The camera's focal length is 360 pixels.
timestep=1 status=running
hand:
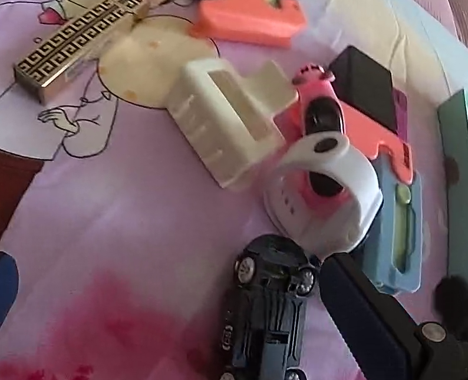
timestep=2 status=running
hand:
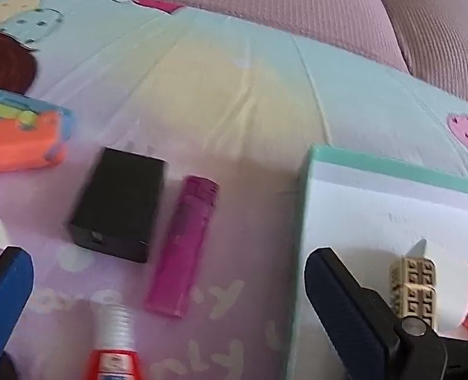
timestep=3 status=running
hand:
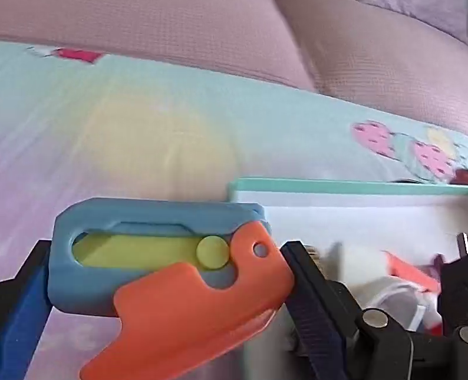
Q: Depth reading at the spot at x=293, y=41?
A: 0.540 m
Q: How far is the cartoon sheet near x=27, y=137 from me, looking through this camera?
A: 0.249 m
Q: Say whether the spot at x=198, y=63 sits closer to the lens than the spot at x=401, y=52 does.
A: yep
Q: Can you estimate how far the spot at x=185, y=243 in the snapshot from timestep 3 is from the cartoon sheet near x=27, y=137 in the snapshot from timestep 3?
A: 0.212 m
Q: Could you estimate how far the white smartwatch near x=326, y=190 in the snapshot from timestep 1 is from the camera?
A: 0.151 m
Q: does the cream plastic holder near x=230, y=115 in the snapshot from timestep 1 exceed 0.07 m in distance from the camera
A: yep
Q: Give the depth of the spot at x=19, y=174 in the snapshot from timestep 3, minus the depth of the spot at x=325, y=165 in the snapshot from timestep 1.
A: 0.102 m
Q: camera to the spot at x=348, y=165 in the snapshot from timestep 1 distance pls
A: 0.129 m
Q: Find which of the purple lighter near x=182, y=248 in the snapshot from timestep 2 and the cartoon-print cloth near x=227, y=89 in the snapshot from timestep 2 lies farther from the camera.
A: the cartoon-print cloth
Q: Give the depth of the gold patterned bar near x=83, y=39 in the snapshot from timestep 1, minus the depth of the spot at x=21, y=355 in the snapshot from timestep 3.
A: 0.074 m
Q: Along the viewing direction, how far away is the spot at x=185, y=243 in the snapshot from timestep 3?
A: 0.107 m
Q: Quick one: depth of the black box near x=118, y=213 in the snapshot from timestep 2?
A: 0.168 m
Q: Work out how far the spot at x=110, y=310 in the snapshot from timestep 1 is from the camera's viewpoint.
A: 0.126 m
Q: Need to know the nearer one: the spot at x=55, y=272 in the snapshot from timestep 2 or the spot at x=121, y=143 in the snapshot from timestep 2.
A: the spot at x=55, y=272 in the snapshot from timestep 2
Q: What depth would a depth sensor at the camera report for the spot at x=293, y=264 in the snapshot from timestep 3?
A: 0.107 m
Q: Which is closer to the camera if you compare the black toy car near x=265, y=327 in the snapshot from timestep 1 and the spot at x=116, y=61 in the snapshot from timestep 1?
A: the black toy car near x=265, y=327 in the snapshot from timestep 1
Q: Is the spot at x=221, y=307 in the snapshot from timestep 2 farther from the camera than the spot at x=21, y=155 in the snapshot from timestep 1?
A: yep
